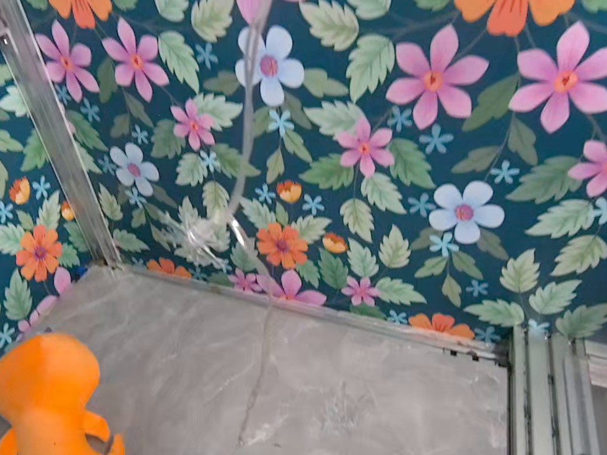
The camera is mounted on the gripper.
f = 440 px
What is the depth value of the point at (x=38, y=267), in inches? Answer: Depth: 28 in.
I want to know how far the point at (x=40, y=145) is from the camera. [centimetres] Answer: Around 69 cm.
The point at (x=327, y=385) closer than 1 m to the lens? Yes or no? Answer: Yes
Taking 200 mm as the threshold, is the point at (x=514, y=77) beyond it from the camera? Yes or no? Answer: Yes
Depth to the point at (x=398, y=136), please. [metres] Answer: Roughly 0.53 m from the viewpoint.
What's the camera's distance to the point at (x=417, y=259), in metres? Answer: Close to 0.63 m.
